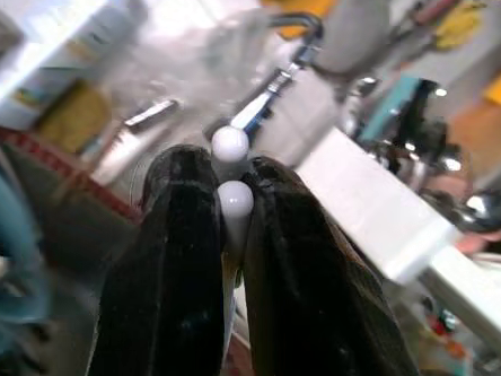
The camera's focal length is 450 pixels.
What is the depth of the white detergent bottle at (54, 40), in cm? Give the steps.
Real size ≈ 8.8 cm
Opposite edges: (27, 12), (85, 71)
Size in pixels = √((85 - 27)² + (71 - 12)²) = 83 px
Distance from the camera = focal length × real size / size in pixels = 450 × 8.8 / 83 = 47.7 cm
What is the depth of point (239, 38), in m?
0.553
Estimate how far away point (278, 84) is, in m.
0.501
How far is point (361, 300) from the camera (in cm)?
6.0
